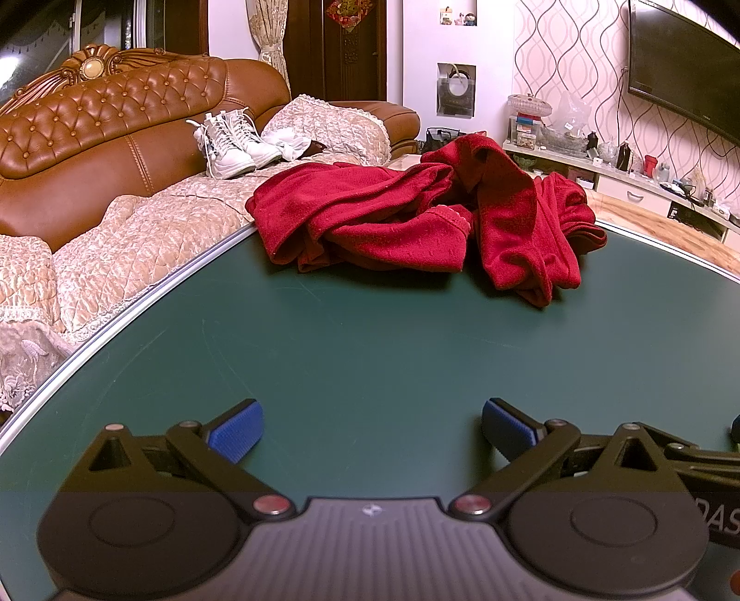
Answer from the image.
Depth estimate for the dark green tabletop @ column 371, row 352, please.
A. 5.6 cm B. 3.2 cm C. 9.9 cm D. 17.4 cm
D

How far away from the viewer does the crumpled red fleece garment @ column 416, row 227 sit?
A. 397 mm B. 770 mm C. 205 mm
C

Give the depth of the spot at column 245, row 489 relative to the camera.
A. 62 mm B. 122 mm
A

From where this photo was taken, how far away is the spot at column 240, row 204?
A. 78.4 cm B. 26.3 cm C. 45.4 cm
A

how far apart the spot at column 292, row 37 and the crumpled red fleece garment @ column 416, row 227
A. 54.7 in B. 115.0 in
B

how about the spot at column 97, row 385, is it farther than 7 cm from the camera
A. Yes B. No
A

